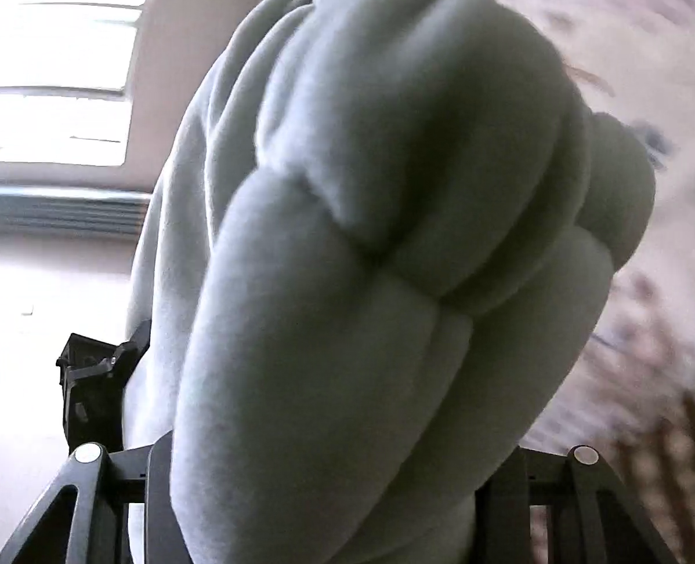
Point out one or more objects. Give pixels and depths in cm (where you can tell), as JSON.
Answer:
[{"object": "bright window", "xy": [43, 53]}, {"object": "radiator", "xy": [37, 212], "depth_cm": 160.3}, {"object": "pants", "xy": [397, 255]}]

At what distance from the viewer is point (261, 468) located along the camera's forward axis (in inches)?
1.74

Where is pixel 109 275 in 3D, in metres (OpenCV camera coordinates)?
(-1.596, -0.032, 2.011)

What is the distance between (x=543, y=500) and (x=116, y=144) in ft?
7.56

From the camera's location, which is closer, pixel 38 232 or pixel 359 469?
pixel 359 469

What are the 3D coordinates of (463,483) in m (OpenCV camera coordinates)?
(0.021, 0.037, 0.056)

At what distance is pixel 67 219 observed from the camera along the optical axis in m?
1.76

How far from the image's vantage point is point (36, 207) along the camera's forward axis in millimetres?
1574

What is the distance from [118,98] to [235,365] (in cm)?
213.3

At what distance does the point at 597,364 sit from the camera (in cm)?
16.6

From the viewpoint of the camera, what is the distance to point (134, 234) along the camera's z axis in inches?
82.59

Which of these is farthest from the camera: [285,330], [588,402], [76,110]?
[76,110]

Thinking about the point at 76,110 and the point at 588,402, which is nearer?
the point at 588,402

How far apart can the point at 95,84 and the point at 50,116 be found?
431 mm

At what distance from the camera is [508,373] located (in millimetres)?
53

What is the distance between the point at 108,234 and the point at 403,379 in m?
2.56

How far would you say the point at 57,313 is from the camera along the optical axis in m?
1.65

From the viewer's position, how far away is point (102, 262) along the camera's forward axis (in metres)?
2.03
